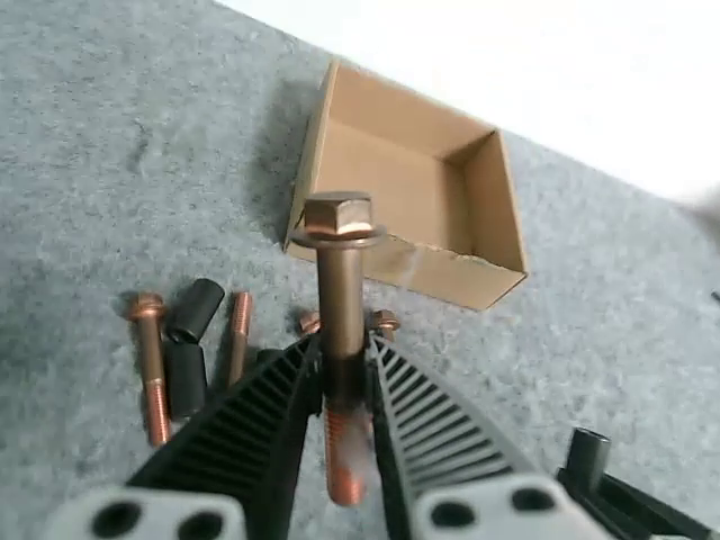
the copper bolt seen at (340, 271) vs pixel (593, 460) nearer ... the copper bolt seen at (340, 271)
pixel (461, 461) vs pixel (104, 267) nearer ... pixel (461, 461)
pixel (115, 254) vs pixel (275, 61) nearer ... pixel (115, 254)
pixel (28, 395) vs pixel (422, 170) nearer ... pixel (28, 395)
